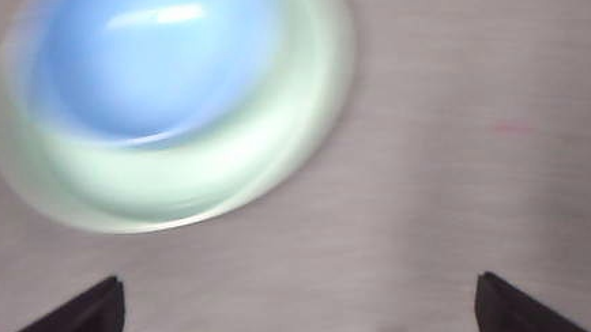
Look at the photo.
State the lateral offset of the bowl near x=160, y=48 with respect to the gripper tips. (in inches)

left: 3.6in

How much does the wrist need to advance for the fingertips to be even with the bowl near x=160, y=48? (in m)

0.291m

